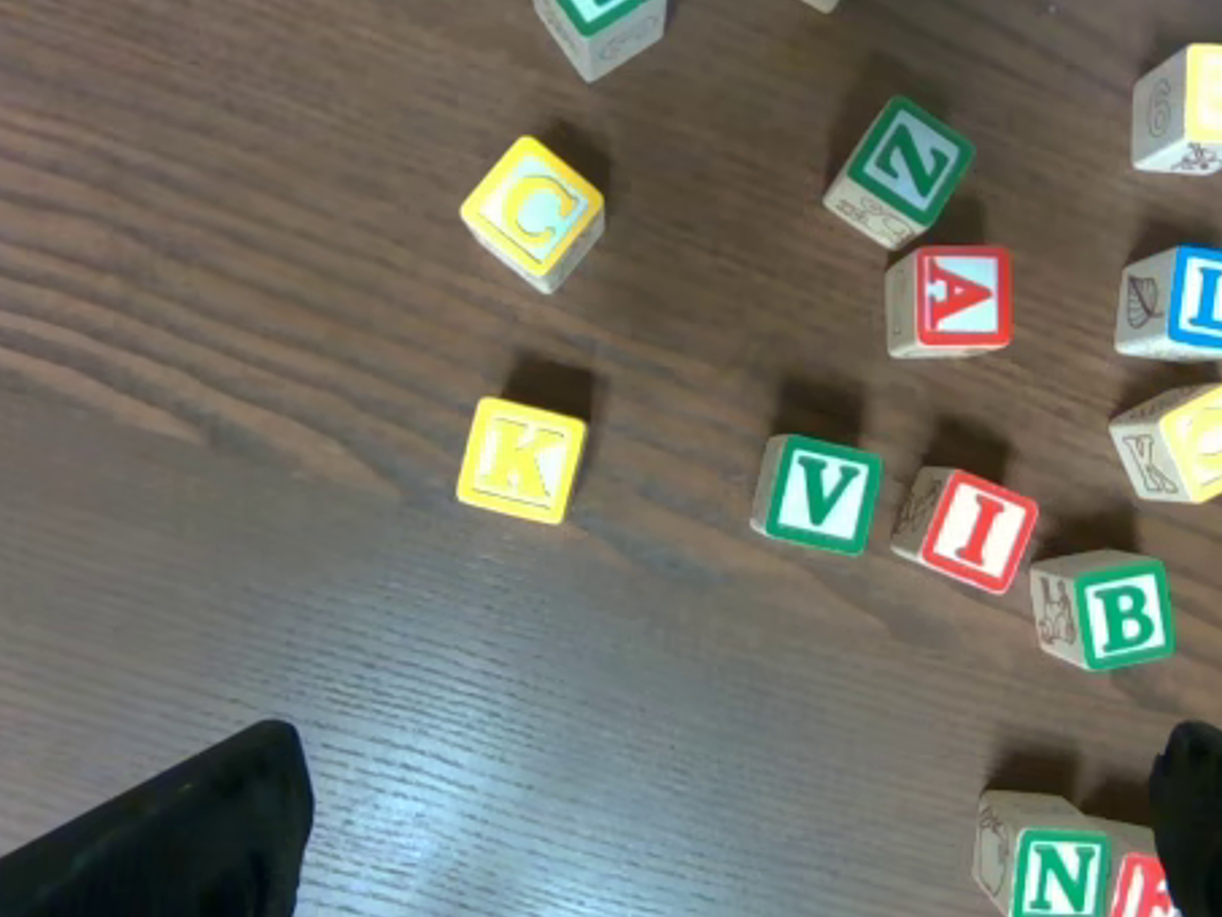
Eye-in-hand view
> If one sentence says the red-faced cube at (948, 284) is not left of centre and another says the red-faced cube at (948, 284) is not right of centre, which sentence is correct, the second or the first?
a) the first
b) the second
a
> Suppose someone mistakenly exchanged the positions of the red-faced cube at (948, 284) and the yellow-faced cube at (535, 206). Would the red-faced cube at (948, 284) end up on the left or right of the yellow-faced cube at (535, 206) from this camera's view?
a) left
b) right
a
